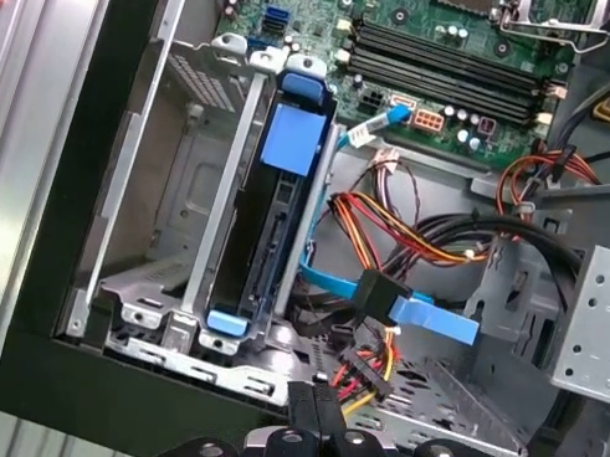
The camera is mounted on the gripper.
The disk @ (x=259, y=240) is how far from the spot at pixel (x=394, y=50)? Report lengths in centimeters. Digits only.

20.2

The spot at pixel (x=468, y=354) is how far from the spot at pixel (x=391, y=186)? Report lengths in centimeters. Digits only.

13.6

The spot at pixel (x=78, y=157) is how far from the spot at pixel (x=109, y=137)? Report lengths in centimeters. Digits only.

1.5

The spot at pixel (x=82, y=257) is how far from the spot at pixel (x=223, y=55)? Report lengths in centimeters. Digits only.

10.7

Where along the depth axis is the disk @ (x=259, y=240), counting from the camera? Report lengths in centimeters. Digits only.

21.5

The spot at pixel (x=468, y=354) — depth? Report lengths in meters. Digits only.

0.371

